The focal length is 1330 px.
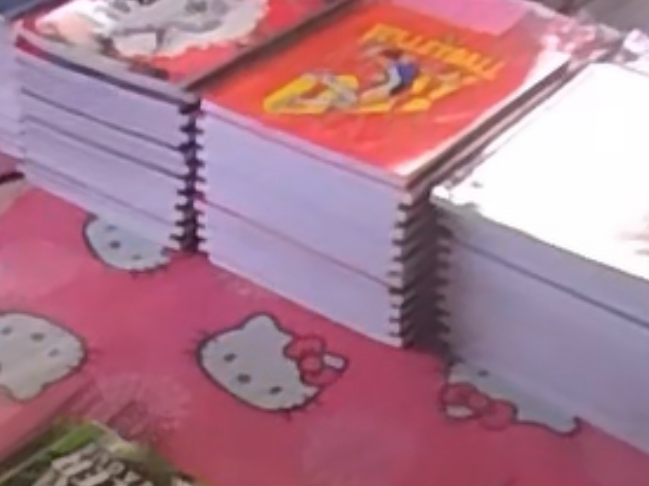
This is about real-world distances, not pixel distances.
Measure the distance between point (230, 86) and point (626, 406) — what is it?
299 millimetres

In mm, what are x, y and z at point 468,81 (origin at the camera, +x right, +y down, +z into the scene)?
(88, -101, 844)

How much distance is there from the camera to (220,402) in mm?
757

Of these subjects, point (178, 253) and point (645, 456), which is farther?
point (178, 253)

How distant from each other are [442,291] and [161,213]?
0.201 m

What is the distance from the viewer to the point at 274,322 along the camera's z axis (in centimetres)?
81.0

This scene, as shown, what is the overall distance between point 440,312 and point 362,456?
0.350ft

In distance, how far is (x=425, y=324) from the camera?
79.3 cm

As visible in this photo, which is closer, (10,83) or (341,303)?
(341,303)

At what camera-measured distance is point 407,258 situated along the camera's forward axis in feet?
2.532

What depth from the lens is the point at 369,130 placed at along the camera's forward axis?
771 millimetres

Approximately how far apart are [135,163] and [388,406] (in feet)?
0.783

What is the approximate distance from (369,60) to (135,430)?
0.294m

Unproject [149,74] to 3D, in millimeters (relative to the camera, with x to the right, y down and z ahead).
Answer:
(-110, -106, 830)

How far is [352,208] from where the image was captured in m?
0.772

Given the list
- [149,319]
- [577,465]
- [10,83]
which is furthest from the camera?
[10,83]

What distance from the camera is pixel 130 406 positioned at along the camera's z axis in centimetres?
71.7

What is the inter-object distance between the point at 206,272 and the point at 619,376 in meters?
0.264

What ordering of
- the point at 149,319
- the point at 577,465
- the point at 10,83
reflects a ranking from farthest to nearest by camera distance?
the point at 10,83
the point at 149,319
the point at 577,465

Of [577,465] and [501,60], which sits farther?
[501,60]

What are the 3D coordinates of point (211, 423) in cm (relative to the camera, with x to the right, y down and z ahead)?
(-6.3, 10.1, 73.8)

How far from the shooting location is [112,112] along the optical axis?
853 mm

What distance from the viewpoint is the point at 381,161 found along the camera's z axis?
0.757 meters
